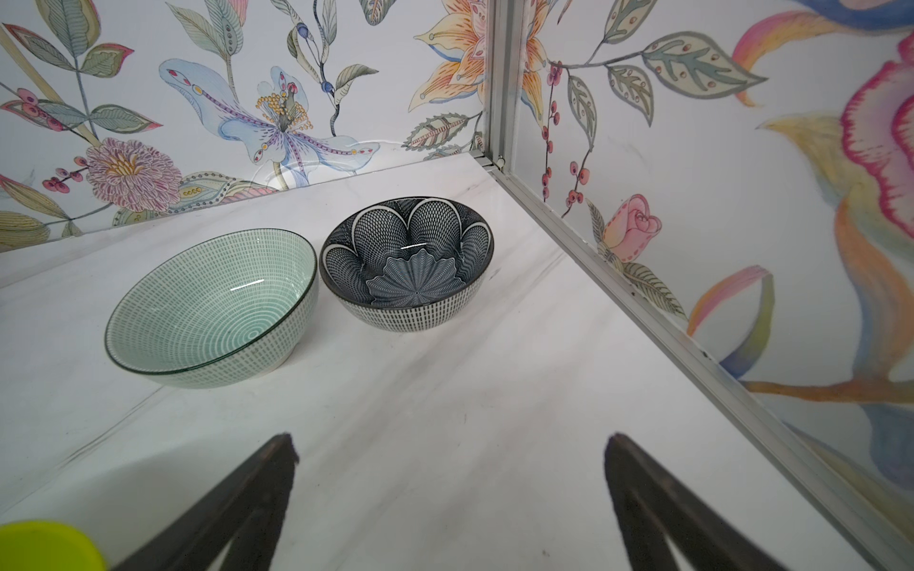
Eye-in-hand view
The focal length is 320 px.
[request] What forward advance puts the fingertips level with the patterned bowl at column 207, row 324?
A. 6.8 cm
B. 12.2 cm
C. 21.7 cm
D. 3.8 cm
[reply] B.
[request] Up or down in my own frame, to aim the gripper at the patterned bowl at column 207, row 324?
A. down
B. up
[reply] A.
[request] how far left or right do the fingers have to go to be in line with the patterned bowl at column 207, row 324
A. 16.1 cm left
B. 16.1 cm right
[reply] A.
